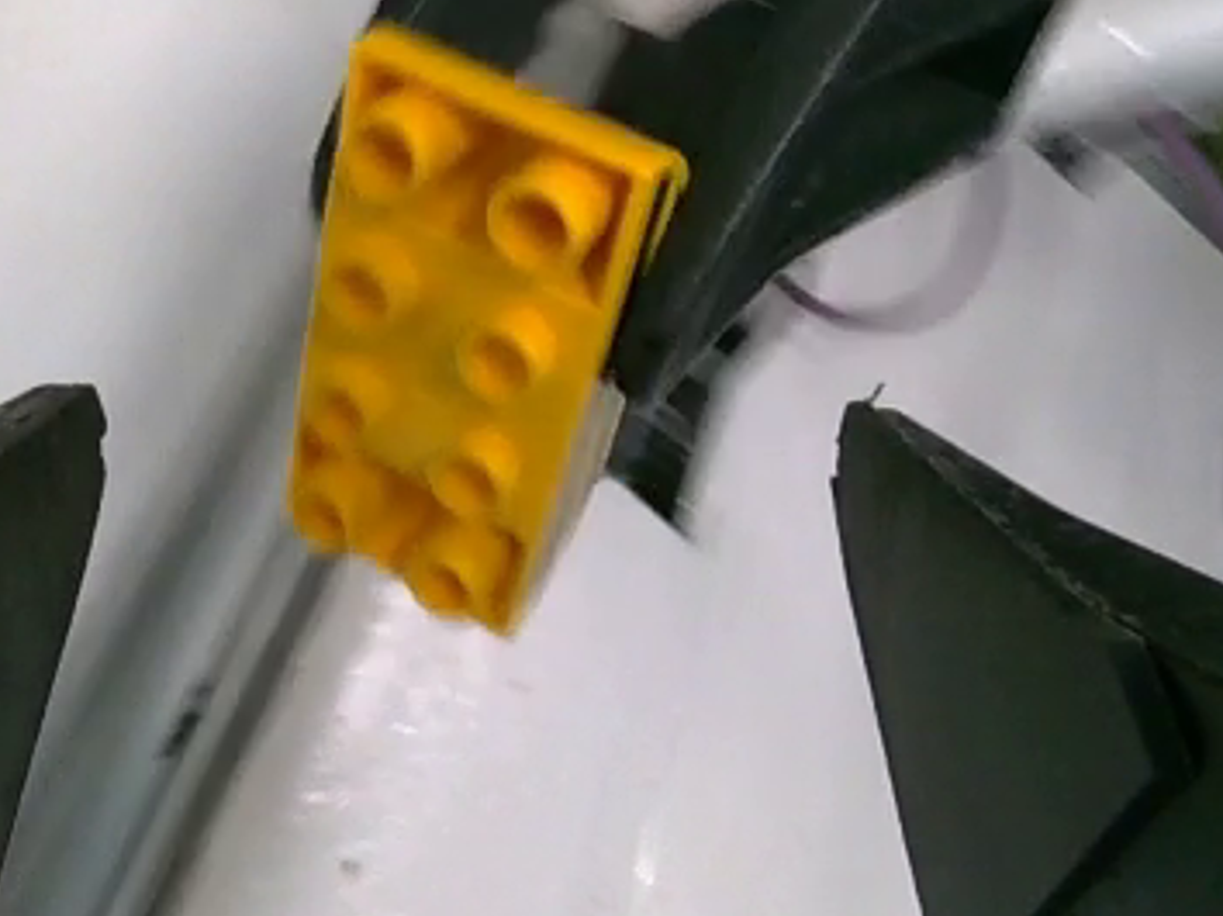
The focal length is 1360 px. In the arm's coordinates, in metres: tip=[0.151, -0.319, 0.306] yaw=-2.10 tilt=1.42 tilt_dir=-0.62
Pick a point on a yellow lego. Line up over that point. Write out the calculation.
Yellow lego: at (495, 212)
Where the gripper would land: (459, 426)
Error right in the image ≈ -0.016 m (as if seen from straight overhead; perspective puts the point's pixel right of the landing spot)
Error up in the image ≈ 0.006 m
Image right, in the arm's axes = (cos(yaw), sin(yaw)) = (cos(-2.10), sin(-2.10)) = (-0.505, -0.863)
Image up, in the arm's axes = (-sin(yaw), cos(yaw)) = (0.863, -0.505)
Move = error right × image right + error up × image up = -0.016 × (-0.505, -0.863) + 0.006 × (0.863, -0.505) = (0.013, 0.011) m
Target = tip + move = (0.151, -0.319) + (0.013, 0.011) = (0.164, -0.308) m
Length of the move = √(0.013² + 0.011²) = 0.017 m
Lined up before the move (within 0.02 m)? 0.017 < 0.02, so yes
